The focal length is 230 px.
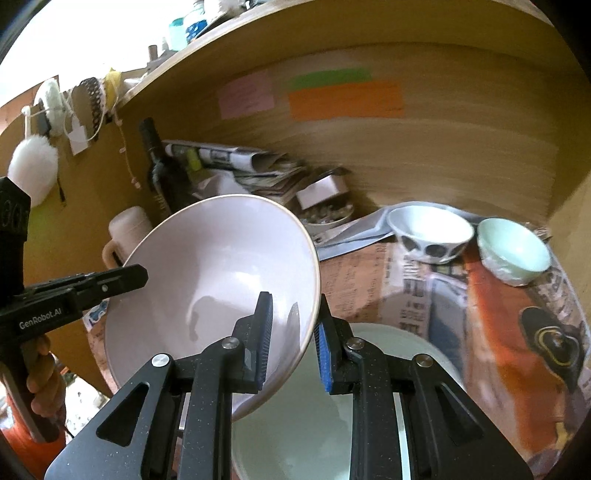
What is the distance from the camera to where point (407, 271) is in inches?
11.64

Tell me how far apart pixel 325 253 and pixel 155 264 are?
0.256 m

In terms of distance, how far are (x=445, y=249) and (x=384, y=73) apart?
11.19 inches

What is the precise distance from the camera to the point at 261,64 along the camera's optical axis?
326mm

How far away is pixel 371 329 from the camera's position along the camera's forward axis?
20.0 centimetres

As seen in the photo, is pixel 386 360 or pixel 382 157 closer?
pixel 386 360

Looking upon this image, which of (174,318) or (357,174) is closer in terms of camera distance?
(174,318)

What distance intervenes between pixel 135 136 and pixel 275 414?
50.7 cm

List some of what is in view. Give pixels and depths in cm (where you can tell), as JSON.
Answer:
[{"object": "pale green plate", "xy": [306, 424], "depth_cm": 15.5}, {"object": "large pale pink bowl", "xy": [221, 280], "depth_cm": 17.4}, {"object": "mint bowl", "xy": [513, 249]}]

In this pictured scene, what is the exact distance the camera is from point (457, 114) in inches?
9.50

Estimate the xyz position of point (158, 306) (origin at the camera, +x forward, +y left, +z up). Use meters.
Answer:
(0.157, 0.106, -0.050)

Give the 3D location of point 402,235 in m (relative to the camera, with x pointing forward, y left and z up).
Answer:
(0.287, -0.155, 0.012)

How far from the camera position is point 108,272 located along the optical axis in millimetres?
129

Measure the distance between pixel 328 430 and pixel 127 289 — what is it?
0.665 feet

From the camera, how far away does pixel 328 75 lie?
306mm

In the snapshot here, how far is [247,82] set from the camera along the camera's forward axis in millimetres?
374

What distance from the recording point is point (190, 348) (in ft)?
0.487

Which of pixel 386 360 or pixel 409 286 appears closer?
pixel 386 360
